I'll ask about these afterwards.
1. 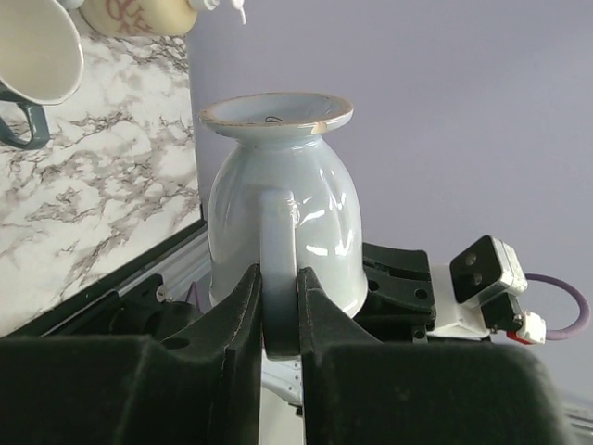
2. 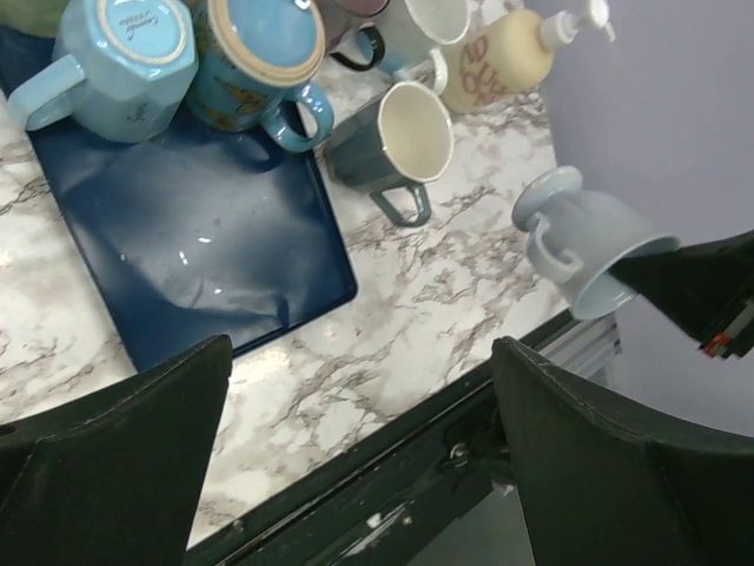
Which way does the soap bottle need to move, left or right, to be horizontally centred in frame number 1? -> right
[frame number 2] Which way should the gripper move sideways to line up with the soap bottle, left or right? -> right
